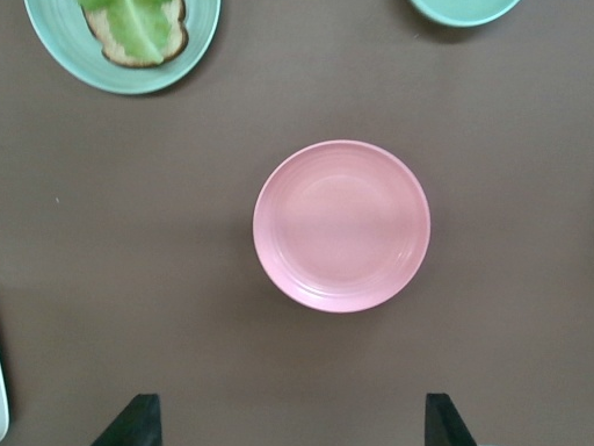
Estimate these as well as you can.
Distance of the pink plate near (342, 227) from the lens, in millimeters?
523 millimeters from the camera.
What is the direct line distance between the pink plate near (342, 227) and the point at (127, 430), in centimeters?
About 41.2 centimeters, straight-line.
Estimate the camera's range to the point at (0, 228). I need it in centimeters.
It's about 55.0 centimeters away.
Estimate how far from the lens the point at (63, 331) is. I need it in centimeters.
The depth is 57.3 centimeters.
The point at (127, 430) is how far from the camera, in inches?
Around 5.0 inches.
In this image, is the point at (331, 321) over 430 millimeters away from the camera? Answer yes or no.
Yes.
